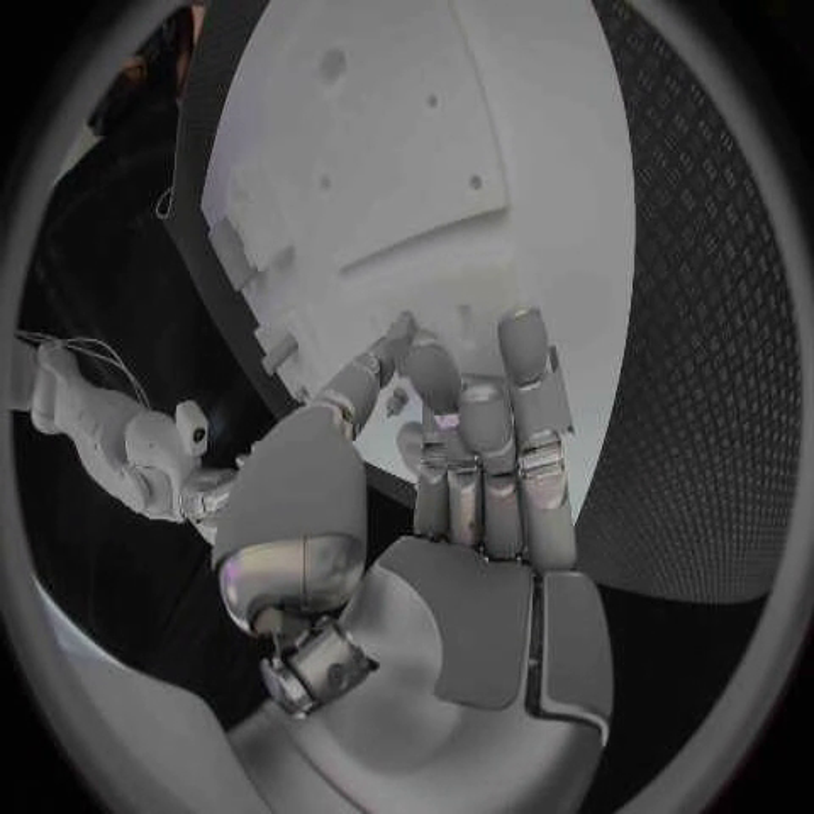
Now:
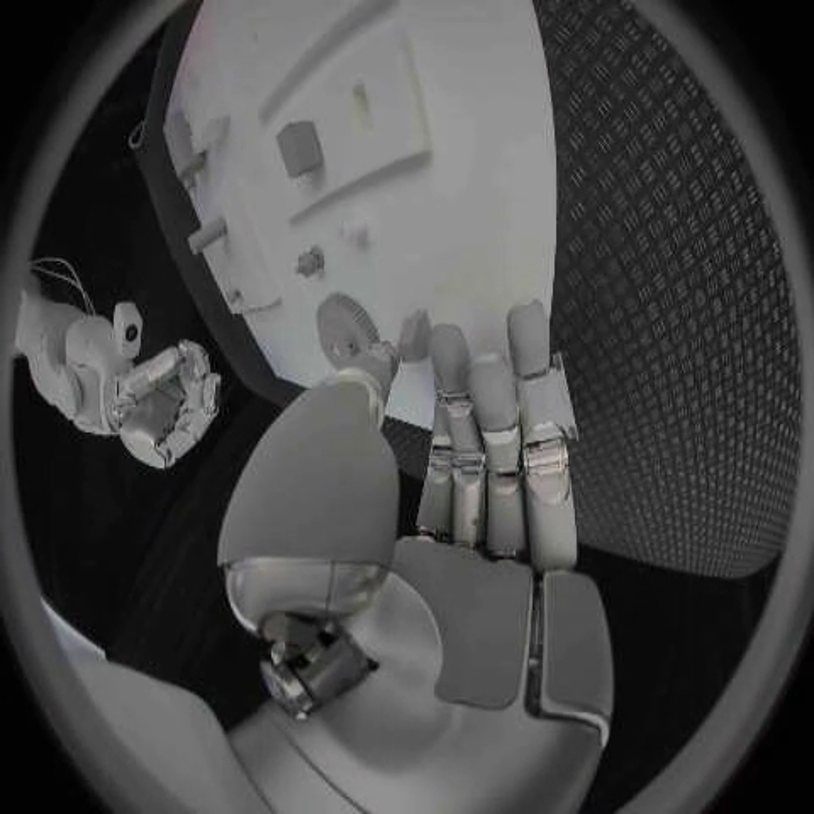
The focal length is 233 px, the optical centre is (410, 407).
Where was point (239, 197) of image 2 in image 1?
[309, 321]
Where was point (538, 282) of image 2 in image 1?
[590, 449]
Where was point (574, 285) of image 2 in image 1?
[615, 451]
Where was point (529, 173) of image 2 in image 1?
[598, 390]
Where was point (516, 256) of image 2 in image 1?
[577, 435]
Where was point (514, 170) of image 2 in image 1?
[587, 387]
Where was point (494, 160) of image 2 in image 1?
[573, 379]
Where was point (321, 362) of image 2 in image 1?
[391, 456]
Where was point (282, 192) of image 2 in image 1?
[366, 340]
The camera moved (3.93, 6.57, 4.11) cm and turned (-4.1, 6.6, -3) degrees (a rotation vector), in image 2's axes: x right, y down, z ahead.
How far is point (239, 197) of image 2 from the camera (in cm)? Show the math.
Same point in image 1: (309, 321)
Lens distortion: too large to triangulate
Estimated depth ≈ 13.8 cm
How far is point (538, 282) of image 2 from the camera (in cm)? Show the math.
Same point in image 1: (590, 449)
Lens distortion: too large to triangulate
Estimated depth ≈ 9.4 cm
